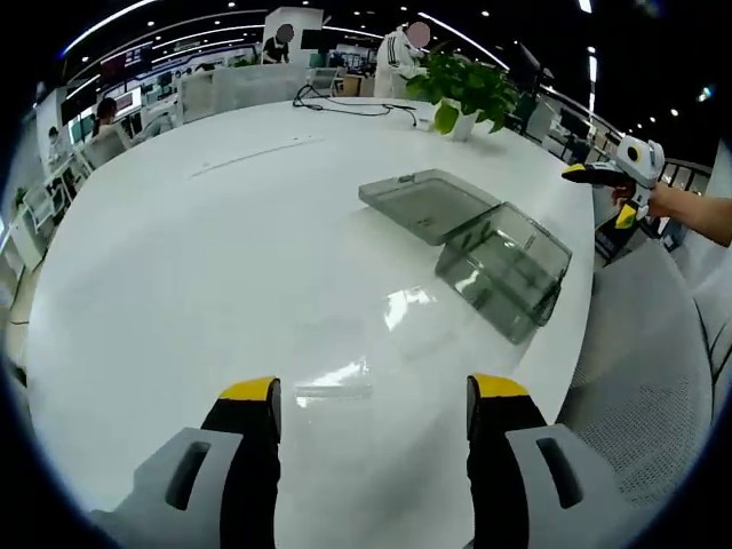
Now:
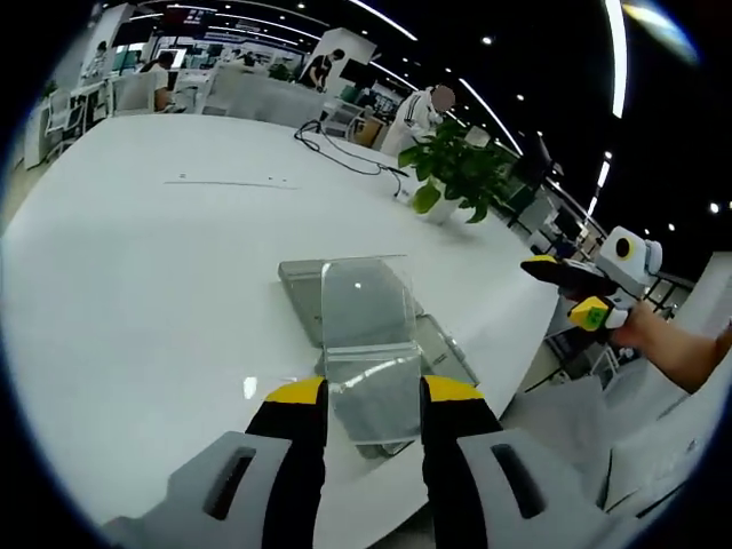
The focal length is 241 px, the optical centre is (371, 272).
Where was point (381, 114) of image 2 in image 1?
[355, 70]
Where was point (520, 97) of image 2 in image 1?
[486, 14]
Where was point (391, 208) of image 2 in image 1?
[416, 136]
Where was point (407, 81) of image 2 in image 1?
[367, 32]
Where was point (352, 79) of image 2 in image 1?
[314, 47]
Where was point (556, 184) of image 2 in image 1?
[550, 89]
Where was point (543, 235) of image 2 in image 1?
[554, 139]
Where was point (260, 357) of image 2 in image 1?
[376, 278]
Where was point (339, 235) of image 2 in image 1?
[388, 163]
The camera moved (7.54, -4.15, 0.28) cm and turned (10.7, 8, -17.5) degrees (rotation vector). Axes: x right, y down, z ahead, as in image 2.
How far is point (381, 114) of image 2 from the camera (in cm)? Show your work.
Match in image 1: (355, 70)
Lens distortion: too large to triangulate
Depth ≈ 447.7 cm
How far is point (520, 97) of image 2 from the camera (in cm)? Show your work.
Match in image 1: (486, 14)
Lens distortion: too large to triangulate
Depth ≈ 293.6 cm
